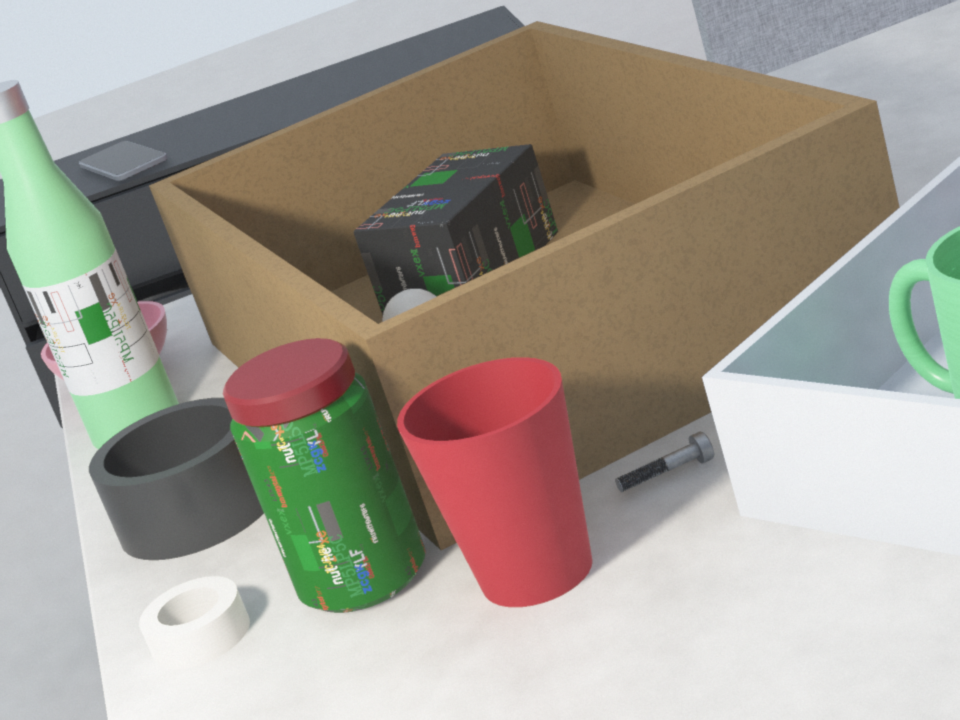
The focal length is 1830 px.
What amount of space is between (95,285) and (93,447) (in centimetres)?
11.5

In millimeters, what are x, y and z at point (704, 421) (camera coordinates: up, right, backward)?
(-32, 117, -952)

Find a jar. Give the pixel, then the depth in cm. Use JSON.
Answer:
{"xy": [324, 475], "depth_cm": 84.8}

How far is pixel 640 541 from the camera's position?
86.5 centimetres

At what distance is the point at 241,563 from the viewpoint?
3.159 feet

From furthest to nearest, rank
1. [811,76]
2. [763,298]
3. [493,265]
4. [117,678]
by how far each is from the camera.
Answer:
[811,76], [493,265], [763,298], [117,678]

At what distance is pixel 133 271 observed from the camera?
2.184m

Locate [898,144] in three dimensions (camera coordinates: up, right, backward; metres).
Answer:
(0.143, 0.278, -1.216)

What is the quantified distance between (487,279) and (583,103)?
40.1cm

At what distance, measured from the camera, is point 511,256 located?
3.920 feet

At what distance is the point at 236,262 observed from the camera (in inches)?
41.80

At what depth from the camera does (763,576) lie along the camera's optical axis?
80.8 cm

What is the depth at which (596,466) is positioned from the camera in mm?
938

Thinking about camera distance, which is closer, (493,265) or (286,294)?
(286,294)

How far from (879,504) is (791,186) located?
212 millimetres

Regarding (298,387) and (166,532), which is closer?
(298,387)

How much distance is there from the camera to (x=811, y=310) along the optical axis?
874 mm

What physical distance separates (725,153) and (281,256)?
32.6 cm
